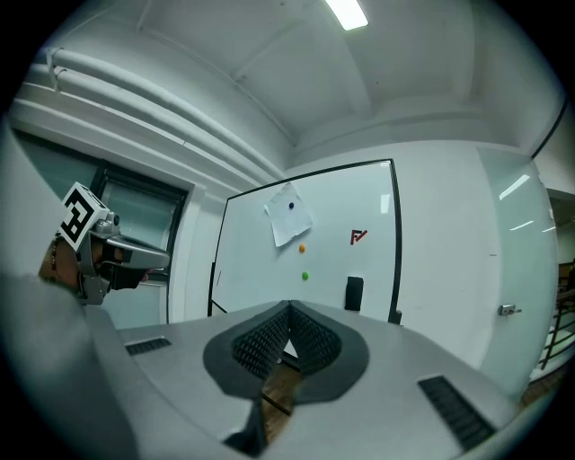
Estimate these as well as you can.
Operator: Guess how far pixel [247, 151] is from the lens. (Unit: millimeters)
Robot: Somewhere near 944 millimeters.
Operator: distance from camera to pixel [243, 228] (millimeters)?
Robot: Roughly 899 millimeters.
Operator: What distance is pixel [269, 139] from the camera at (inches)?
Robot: Estimated at 68.6 inches.
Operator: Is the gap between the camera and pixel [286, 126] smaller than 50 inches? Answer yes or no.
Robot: no
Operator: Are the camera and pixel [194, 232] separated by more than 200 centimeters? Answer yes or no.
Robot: no
